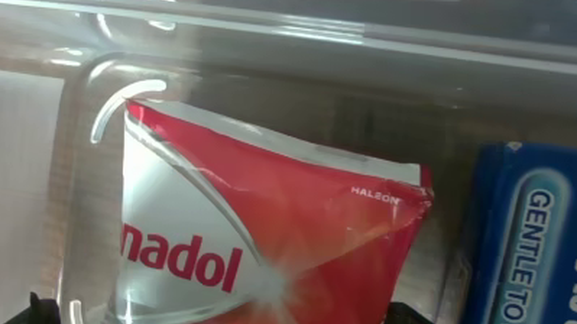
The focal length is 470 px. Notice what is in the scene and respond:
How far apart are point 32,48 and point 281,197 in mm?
109

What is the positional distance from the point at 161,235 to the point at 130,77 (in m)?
0.065

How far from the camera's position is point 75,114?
0.144 meters

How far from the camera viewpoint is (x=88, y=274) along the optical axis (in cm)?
14.8

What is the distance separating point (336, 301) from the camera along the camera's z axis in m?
0.091

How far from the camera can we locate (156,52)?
0.138 m

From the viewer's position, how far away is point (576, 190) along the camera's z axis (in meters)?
0.091

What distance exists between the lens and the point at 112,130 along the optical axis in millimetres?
142

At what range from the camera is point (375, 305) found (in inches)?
3.59

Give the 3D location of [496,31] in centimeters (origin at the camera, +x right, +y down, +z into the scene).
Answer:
(4.9, -3.2, 12.1)

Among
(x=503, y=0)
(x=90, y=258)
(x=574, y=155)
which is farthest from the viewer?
(x=90, y=258)

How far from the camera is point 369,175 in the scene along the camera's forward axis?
0.300 ft

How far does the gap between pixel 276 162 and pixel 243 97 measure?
1.82 inches

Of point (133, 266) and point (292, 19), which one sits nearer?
point (133, 266)

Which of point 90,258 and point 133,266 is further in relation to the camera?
point 90,258

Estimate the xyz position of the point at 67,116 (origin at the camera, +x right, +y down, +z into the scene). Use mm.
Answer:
(-72, -15, 145)

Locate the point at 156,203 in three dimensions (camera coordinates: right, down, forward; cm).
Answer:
(-2.7, 0.9, 9.5)

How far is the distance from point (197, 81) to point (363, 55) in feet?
0.154

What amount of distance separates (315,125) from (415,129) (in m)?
0.025

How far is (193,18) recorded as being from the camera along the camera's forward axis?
135 millimetres

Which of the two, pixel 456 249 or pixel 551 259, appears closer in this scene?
pixel 551 259

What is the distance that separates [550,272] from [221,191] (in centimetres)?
6.2

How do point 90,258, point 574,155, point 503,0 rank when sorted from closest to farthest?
point 574,155, point 503,0, point 90,258
